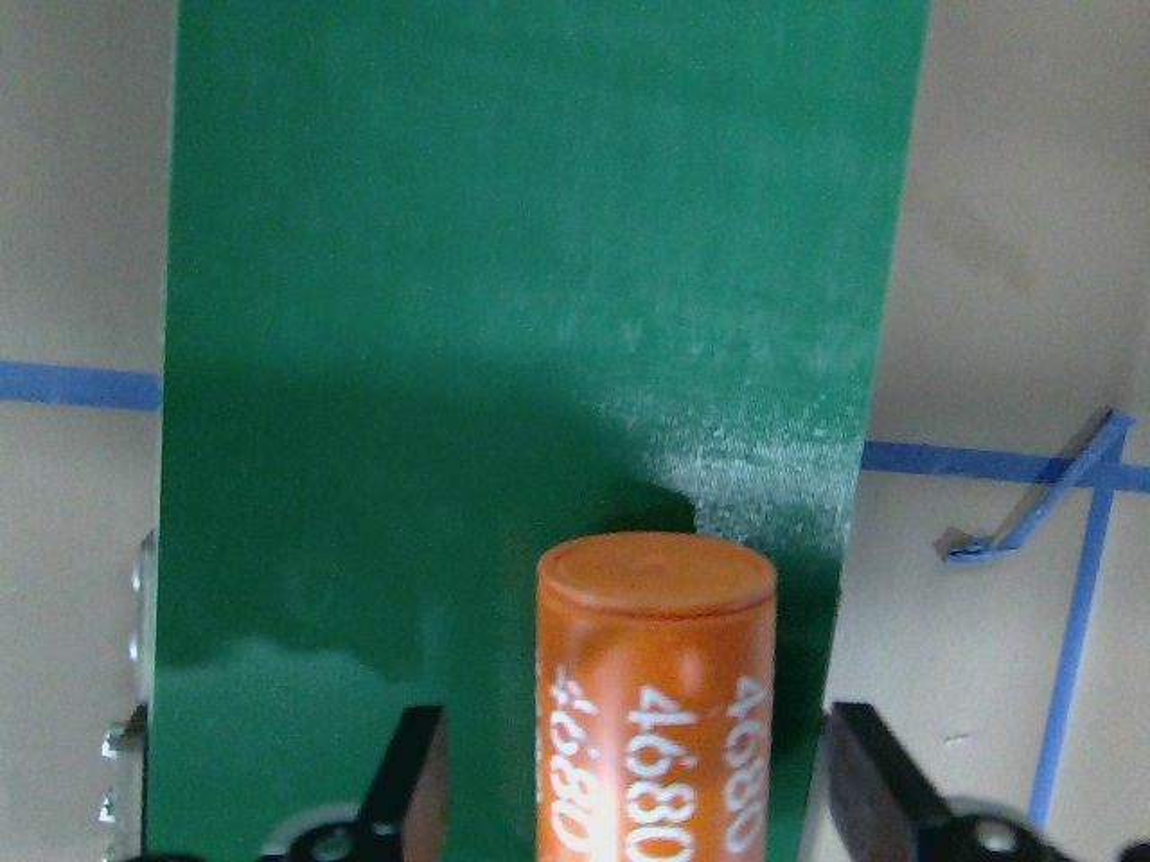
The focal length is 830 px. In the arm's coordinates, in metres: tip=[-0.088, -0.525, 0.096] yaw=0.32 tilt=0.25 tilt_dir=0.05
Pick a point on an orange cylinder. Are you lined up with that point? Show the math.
Orange cylinder: pixel (656, 620)
Going straight down, the gripper lands at: (644, 732)
Offset right in the image ≈ -0.002 m
Offset up in the image ≈ 0.028 m
Image right, in the arm's axes = (cos(yaw), sin(yaw)) = (cos(0.32), sin(0.32)) = (0.949, 0.315)
Image up, in the arm's axes = (-sin(yaw), cos(yaw)) = (-0.315, 0.949)
Move = offset right · image right + offset up · image up = -0.002 · (0.949, 0.315) + 0.028 · (-0.315, 0.949) = (-0.011, 0.026) m
New position = tip + move = (-0.088, -0.525) + (-0.011, 0.026) = (-0.099, -0.499) m
Length of the move = √((-0.011)² + 0.026²) = 0.028 m
Lined up (within 0.02 m)? 0.028 ≥ 0.02, so no
